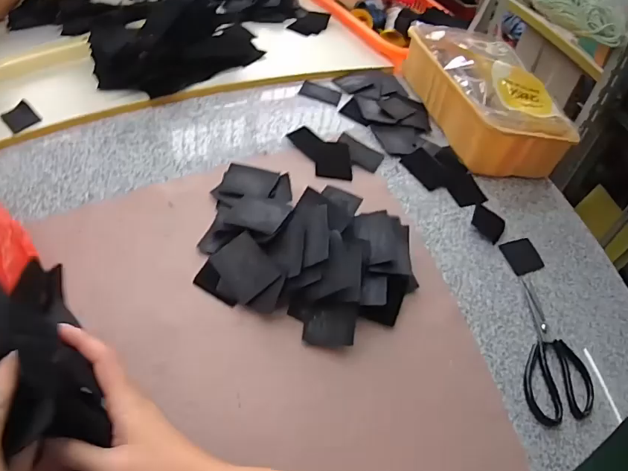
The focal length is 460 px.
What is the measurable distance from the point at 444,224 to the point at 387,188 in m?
0.091

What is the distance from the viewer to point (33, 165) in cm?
53.1

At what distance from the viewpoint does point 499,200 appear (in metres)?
0.664

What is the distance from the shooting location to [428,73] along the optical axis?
0.722m

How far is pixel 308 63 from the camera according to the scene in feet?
2.521

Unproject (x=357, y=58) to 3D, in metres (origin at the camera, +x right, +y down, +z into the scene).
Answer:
(0.093, -0.332, 0.814)

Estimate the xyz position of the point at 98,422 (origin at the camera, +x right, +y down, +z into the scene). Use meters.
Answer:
(-0.134, 0.117, 0.247)

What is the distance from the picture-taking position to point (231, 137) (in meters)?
0.624

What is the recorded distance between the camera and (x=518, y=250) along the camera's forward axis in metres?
0.610

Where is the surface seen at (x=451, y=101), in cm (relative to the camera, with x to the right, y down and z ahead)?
(22.2, -21.3, 67.8)

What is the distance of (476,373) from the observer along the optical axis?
0.475 metres

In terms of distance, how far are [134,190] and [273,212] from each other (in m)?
0.184

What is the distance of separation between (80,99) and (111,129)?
0.279ft

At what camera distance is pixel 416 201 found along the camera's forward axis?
618mm

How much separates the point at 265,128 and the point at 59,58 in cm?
37.7

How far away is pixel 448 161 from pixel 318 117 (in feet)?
0.684

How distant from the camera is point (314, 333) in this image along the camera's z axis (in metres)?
0.445
